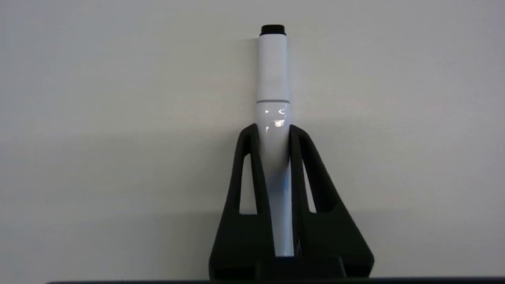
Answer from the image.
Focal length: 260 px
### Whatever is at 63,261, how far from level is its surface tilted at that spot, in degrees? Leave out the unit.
0

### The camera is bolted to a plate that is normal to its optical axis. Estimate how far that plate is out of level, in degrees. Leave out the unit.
3

